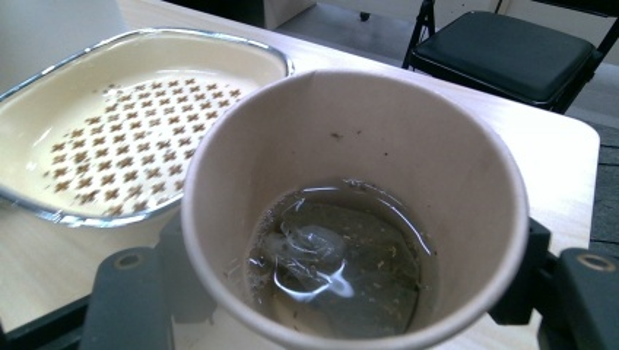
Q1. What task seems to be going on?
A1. Holding or moving a cup of liquid

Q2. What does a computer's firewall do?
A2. Filters network traffic

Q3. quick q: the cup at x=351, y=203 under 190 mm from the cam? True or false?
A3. true

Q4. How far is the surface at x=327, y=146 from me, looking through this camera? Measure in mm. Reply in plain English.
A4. About 116 mm from the camera.

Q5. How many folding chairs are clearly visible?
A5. There is one chair.

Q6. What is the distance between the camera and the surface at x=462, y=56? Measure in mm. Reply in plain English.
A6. About 861 mm from the camera.

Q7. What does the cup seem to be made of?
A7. It seems to be made of paper.

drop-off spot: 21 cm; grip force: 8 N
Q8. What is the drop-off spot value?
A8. The drop-off spot is 21 cm.

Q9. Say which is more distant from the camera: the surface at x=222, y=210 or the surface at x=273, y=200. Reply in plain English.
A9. Farther: the surface at x=273, y=200

